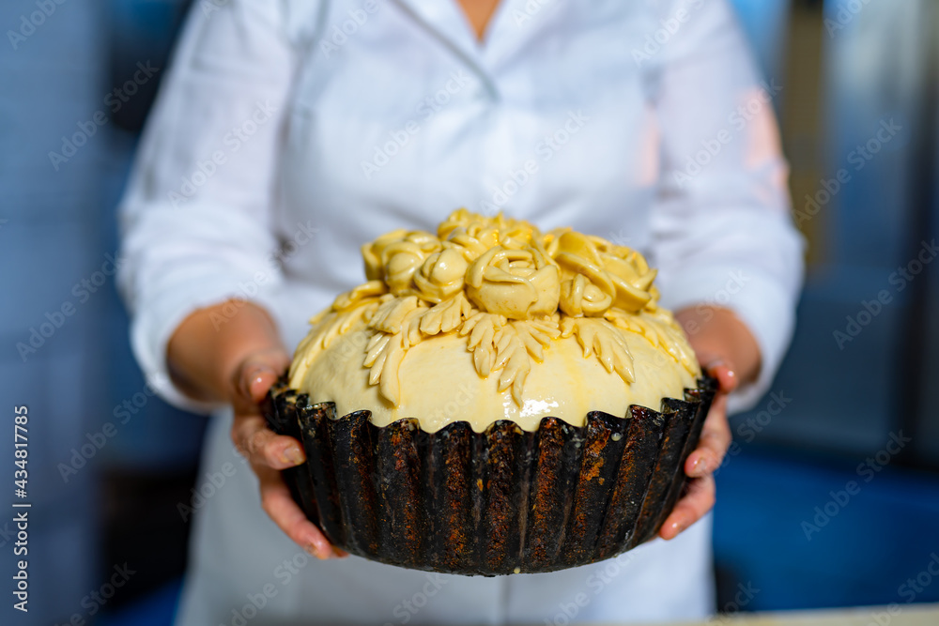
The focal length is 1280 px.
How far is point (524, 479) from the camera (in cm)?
80.3
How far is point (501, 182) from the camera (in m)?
1.118
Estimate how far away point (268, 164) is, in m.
1.176
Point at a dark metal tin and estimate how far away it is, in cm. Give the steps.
Pixel: (490, 483)
Endpoints: (287, 483), (682, 483)
Size in pixels = 682 - 287 = 395 px
Real size ≈ 25.5 cm
Distance = focal length * real size / size in pixels = 1280 * 25.5 / 395 = 82.6 cm
